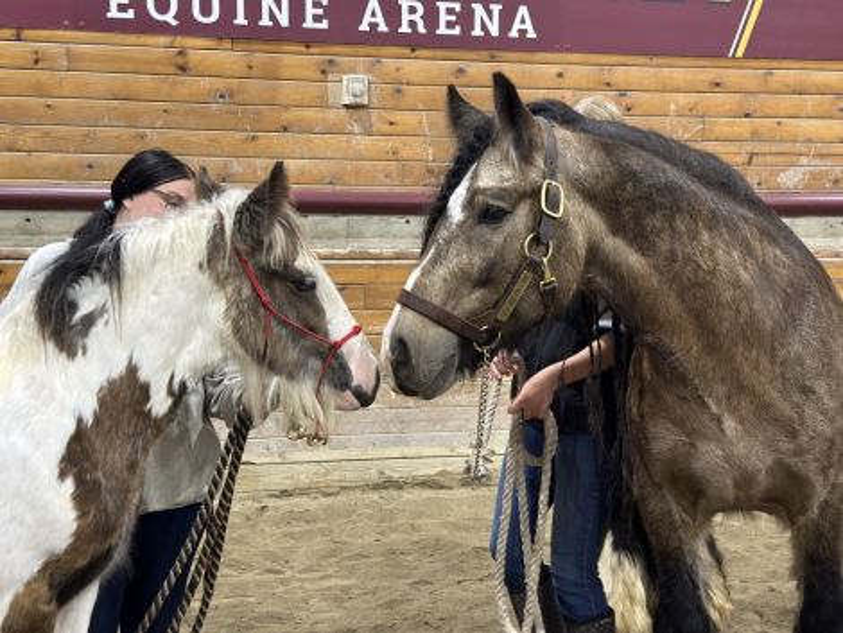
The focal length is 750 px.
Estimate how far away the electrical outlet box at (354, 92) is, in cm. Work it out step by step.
Opposite edges: (354, 74), (354, 106)
Real size ≈ 19.7 cm
Size in the image = 106 − 74 = 32 px
Distance = focal length × real size ÷ size in the image = 750 × 19.7 ÷ 32 = 461.7 cm
